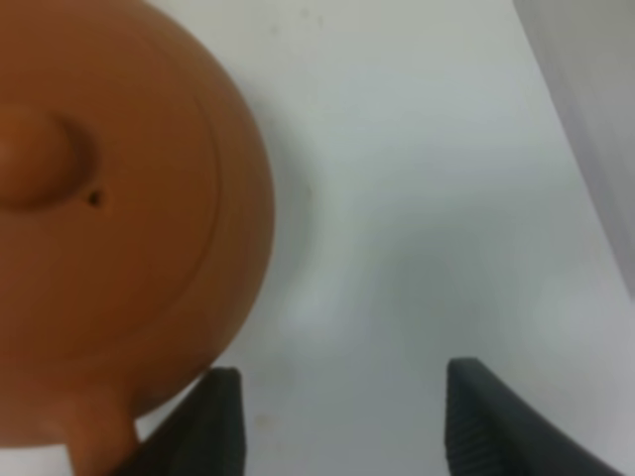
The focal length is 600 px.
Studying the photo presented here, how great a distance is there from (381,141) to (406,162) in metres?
0.012

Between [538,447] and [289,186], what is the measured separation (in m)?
0.112

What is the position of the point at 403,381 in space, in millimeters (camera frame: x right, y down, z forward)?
(28, 48, 206)

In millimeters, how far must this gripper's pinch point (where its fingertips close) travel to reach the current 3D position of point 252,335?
65

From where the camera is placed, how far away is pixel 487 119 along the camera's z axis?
0.739ft

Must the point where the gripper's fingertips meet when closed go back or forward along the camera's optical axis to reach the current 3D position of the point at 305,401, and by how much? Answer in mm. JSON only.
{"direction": "forward", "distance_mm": 69}

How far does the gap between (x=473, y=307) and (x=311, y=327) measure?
67 millimetres

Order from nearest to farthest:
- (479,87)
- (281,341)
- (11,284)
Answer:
(11,284)
(281,341)
(479,87)

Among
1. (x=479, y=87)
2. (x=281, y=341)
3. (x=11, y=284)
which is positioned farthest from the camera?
(x=479, y=87)

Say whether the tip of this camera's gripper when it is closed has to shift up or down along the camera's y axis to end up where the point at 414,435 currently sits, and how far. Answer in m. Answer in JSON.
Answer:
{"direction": "down", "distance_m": 0.037}

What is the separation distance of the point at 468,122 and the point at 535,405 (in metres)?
0.110

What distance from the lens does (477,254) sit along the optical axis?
0.729ft

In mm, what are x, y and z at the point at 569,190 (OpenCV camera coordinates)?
(100, -19, 245)

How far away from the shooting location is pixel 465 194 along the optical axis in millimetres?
220

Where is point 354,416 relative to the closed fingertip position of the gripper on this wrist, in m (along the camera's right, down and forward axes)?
(0.009, 0.028, 0.077)

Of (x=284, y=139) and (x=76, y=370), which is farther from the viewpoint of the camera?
(x=284, y=139)

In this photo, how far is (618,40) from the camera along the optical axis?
24.7cm

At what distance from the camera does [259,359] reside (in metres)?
0.182

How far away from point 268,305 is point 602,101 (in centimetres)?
18.1

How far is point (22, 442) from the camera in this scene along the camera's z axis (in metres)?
0.098

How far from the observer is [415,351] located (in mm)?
209

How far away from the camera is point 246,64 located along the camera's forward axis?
0.181m

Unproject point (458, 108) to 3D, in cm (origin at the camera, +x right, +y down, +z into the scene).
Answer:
(5.0, -4.7, 21.9)

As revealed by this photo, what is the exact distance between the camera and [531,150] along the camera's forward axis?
0.236 m

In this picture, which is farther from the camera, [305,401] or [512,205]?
[512,205]

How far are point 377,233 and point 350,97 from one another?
4.6 cm
